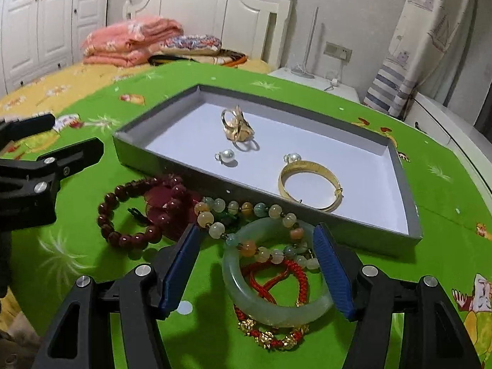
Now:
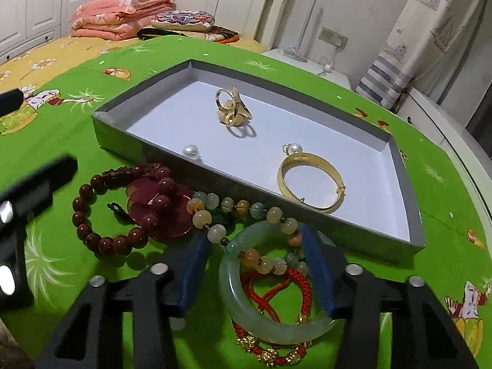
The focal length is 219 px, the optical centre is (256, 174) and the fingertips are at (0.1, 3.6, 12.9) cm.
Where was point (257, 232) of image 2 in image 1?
[259, 228]
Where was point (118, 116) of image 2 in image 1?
[136, 136]
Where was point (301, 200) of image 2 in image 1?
[299, 201]
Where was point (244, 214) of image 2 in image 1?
[249, 215]
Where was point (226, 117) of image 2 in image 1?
[232, 133]
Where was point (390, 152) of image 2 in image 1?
[389, 155]
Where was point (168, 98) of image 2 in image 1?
[180, 120]
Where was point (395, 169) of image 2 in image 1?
[394, 170]
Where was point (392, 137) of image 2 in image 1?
[392, 141]
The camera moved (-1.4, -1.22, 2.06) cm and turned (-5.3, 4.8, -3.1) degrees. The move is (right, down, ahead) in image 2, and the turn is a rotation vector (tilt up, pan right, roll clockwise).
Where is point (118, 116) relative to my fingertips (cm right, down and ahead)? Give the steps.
In image 1: (136, 136)
Lens distortion: too large to triangulate
Depth by eye ≈ 17.0 cm
Right of the camera ≈ -13.0 cm
Down from the camera ≈ -5.4 cm
From the fingertips = (right, down, depth) − fingertips = (-13.0, -5.4, 17.0) − (0.1, 3.6, 12.9) = (-13.1, -9.0, 4.1) cm
Between the fingers? no
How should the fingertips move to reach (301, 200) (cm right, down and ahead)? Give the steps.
In image 1: (299, 201)
Lens distortion: small
Corrected for the turn = (299, 201) rotated by (5.3, -4.8, 3.1) degrees = (279, 182)
Parallax in x = 279 − 301 = -22 px
Pixels from centre = 279 − 256 = 23 px
Depth = (focal length × move right − pixels from centre × move ahead) ÷ parallax = (219 × (-1.4) − 23 × 2.06) ÷ (-22) = (-306.6 − 47.38) ÷ (-22) = -353.98 ÷ (-22) = 16.1 cm
Right of the camera = (x − centre x) × depth ÷ focal length = (301 − 256) × 16.1 ÷ 219 = 3.3 cm
Down from the camera = (y − centre y) × depth ÷ focal length = (200 − 174) × 16.1 ÷ 219 = 1.9 cm
From the fingertips = (right, down, depth) − fingertips = (3.3, 1.9, 16.1) − (0.1, 3.6, 12.9) = (3.2, -1.7, 3.2) cm
Between the fingers? no
